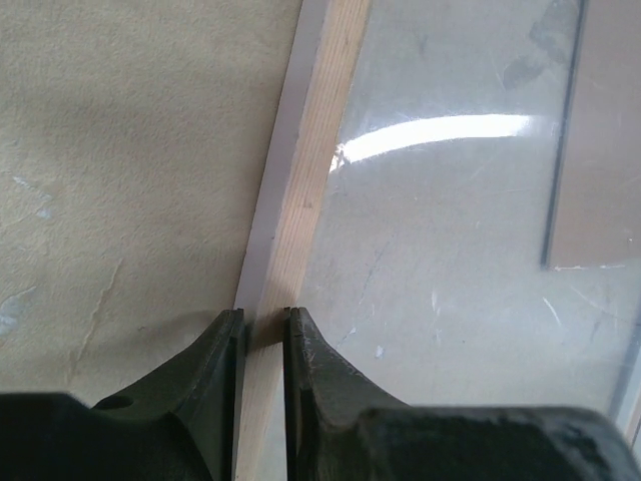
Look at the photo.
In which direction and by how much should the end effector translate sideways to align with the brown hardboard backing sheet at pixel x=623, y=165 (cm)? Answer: Right 21.5 cm.
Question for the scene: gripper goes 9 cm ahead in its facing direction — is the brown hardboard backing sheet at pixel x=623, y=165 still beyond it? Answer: Yep.
